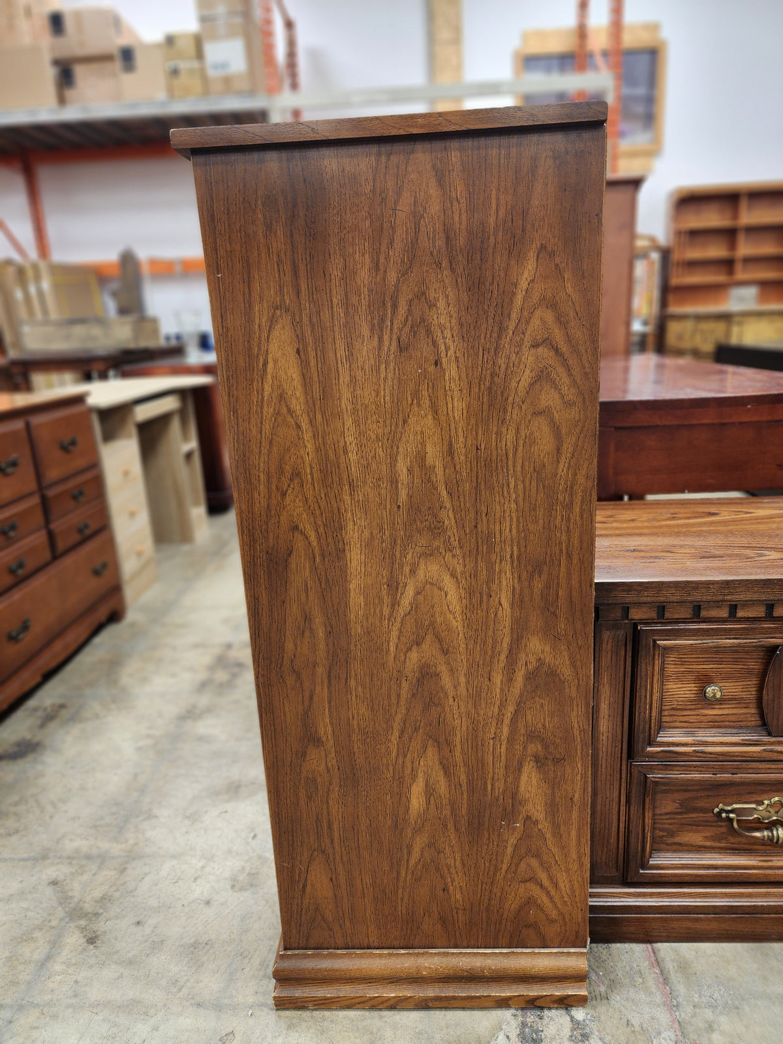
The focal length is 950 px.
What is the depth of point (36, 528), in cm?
239.0
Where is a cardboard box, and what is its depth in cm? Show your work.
Position in the image: (88, 34)
Edge pixels: (49, 34), (135, 31)
Apparent size = sqrt((135 - 49)^2 + (34 - 31)^2) = 86 px
Physical size ≈ 37.7 cm
Distance = focal length * physical size / apparent size = 950 * 37.7 / 86 = 416.5 cm
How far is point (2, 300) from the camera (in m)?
4.312
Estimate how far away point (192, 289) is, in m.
5.126
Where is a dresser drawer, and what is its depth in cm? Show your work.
Position in the image: (62, 443)
Edge pixels: (48, 485), (73, 406)
Apparent size = sqrt((73 - 48)^2 + (485 - 406)^2) = 83 px
Physical size ≈ 21.8 cm
Distance = focal length * physical size / apparent size = 950 * 21.8 / 83 = 249.5 cm
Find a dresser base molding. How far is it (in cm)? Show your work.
Position in the image: (432, 976)
Edge pixels: (276, 979), (586, 976)
Apparent size = sqrt((586 - 276)^2 + (979 - 976)^2) = 310 px
Physical size ≈ 49.4 cm
Distance = focal length * physical size / apparent size = 950 * 49.4 / 310 = 151.4 cm
